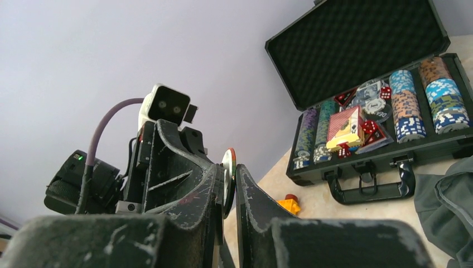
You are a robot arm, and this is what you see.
(1) What lateral offset do the fingertips have to make up to be aligned with the garment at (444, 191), in inches? A rough figure will do.
Solution: It's 11 inches right.
(2) Tell me how much farther the gripper must advance to line up with the garment. I need it in inches. A rough figure will do.
Solution: 3 inches more.
